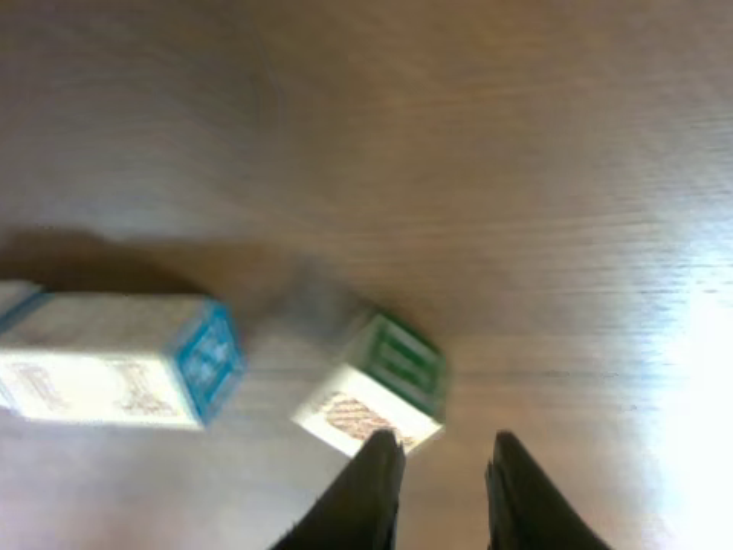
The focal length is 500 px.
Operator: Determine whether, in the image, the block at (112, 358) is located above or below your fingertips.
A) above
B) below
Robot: A
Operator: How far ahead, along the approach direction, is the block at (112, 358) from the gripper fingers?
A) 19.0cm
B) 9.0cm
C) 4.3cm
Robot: C
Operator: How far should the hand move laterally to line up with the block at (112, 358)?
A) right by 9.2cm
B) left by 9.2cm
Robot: B
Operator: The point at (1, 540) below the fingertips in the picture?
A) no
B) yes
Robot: B
